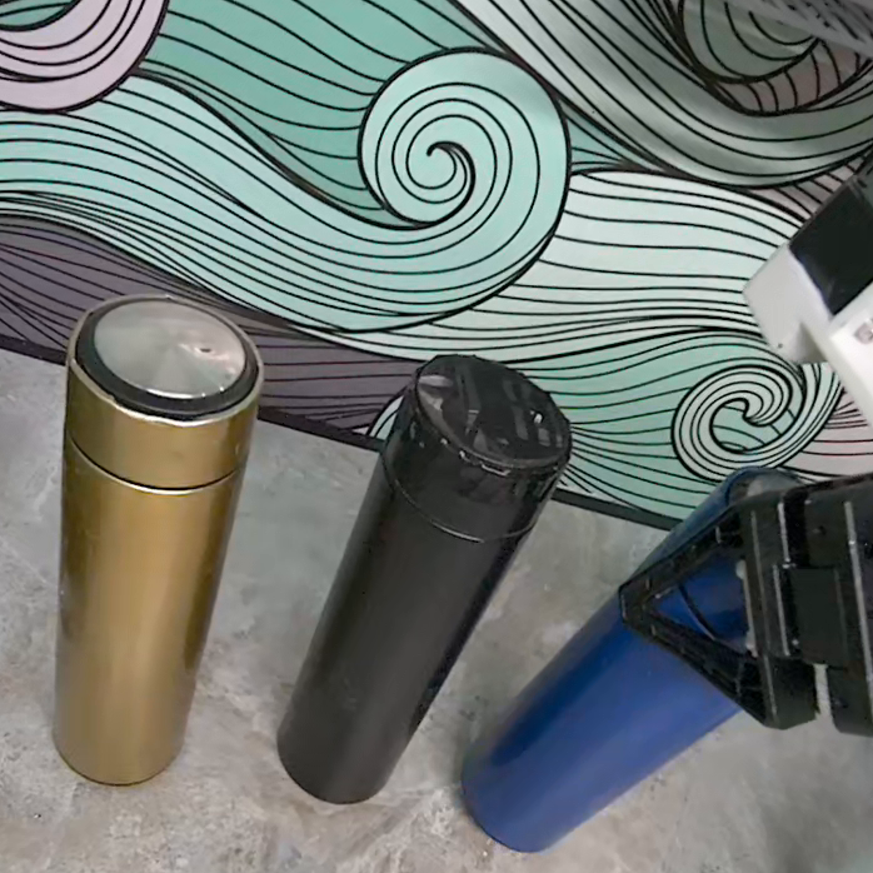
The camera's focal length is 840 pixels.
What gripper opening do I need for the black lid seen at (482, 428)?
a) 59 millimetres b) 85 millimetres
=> a) 59 millimetres
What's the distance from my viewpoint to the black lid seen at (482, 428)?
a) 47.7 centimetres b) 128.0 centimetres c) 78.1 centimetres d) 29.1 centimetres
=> d) 29.1 centimetres
